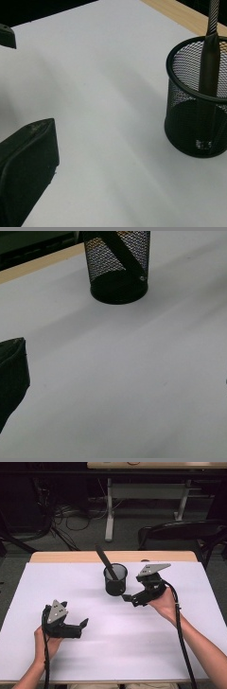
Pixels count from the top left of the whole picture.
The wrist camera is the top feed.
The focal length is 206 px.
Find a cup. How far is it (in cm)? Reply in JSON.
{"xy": [217, 117], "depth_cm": 17.7}
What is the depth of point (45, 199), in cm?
21.0
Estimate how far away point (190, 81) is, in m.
0.231
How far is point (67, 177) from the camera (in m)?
0.223
